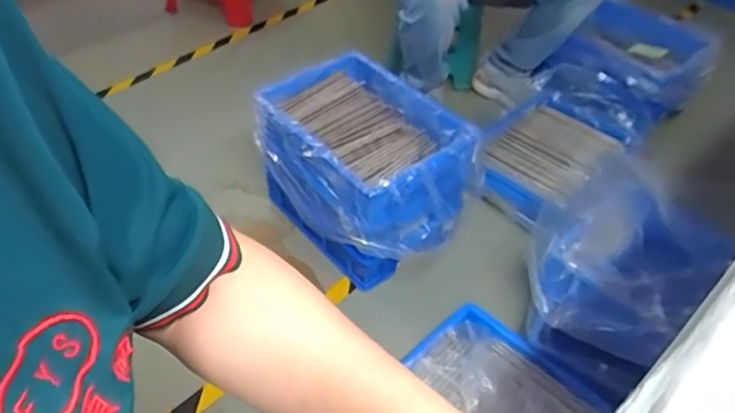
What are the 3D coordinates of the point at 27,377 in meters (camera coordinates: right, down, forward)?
(-0.115, 0.058, 0.179)

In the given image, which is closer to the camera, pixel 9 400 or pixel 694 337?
pixel 9 400

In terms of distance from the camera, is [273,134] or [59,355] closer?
[59,355]

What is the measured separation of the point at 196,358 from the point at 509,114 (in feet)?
4.462

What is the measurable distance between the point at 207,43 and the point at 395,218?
1.138m

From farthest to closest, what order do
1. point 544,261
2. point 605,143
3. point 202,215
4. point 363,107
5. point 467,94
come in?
point 467,94 → point 605,143 → point 363,107 → point 544,261 → point 202,215

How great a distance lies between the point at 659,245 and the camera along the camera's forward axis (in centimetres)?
108.3

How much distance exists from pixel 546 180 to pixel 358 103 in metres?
0.482

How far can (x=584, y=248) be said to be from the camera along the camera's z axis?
1.048 metres

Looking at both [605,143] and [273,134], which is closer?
[273,134]

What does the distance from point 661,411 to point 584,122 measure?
1270 mm

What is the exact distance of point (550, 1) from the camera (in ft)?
4.348

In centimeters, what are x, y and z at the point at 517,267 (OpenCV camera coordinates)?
(34.9, 14.3, 132.7)

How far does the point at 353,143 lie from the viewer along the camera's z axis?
1171 mm

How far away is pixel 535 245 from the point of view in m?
1.305

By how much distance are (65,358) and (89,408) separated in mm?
21

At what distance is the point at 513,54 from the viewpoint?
1.507 meters

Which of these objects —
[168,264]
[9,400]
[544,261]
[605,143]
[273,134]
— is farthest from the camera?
[605,143]

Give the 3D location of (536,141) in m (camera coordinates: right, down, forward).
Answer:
(0.415, -0.161, 1.407)

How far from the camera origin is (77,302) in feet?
0.657

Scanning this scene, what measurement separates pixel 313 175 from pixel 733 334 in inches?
33.67

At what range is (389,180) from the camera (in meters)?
1.022

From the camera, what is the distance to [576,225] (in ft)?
3.474
